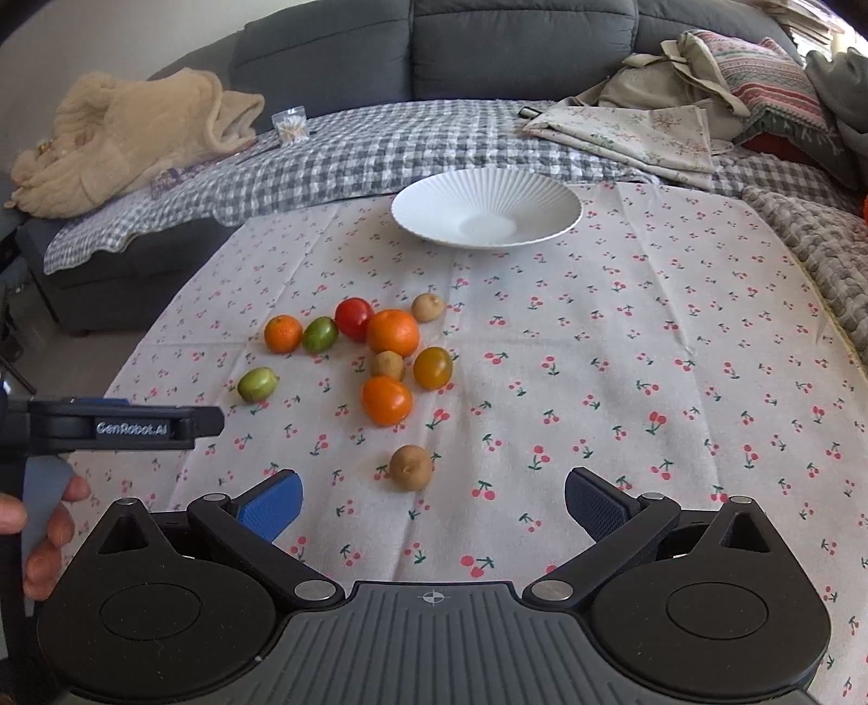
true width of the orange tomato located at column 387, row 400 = 38 mm
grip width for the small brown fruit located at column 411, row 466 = 28 mm
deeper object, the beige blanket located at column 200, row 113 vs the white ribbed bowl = The beige blanket
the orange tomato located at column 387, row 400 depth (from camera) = 279 mm
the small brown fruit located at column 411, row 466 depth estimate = 241 mm
